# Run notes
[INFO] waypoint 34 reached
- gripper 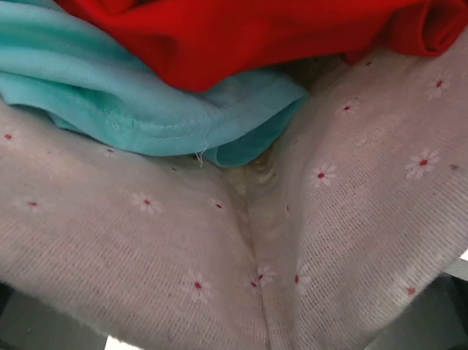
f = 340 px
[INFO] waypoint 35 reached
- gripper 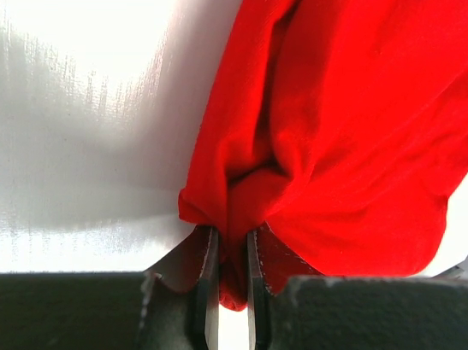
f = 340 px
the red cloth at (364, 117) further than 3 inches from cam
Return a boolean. True
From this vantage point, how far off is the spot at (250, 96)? Approximately 4.8 inches
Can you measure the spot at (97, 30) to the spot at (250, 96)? Approximately 2.1 inches
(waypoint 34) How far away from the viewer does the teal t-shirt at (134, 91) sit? Approximately 4.9 inches
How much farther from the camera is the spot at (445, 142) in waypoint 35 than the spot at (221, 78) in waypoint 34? 4.0 inches
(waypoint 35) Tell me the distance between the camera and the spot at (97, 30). Approximately 3.6 inches
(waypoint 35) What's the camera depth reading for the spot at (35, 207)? Approximately 4.0 inches
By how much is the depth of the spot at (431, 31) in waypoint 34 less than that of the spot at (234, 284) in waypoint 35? 0.8 inches
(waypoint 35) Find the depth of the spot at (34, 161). Approximately 3.8 inches
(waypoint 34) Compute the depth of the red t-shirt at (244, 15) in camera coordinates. Approximately 3.8 inches
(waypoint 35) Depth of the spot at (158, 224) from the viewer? Approximately 5.2 inches
